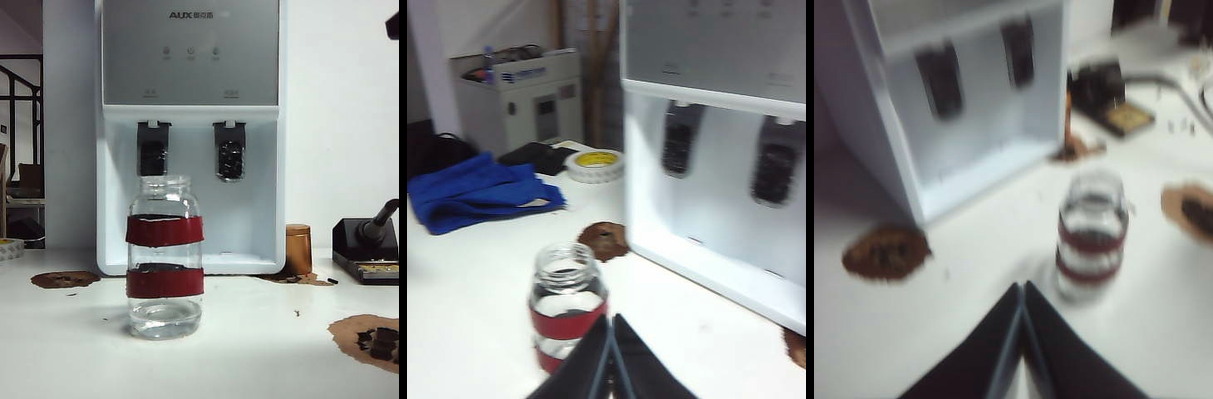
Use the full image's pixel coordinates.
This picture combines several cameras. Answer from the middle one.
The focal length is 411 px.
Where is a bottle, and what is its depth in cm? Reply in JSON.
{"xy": [566, 303], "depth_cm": 29.3}
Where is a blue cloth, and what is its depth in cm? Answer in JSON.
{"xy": [479, 195], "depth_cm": 61.0}
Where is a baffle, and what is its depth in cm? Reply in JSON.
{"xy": [678, 139], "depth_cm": 40.0}
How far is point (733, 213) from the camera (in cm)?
43.8
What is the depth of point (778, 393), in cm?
33.3
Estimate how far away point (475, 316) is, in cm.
43.4
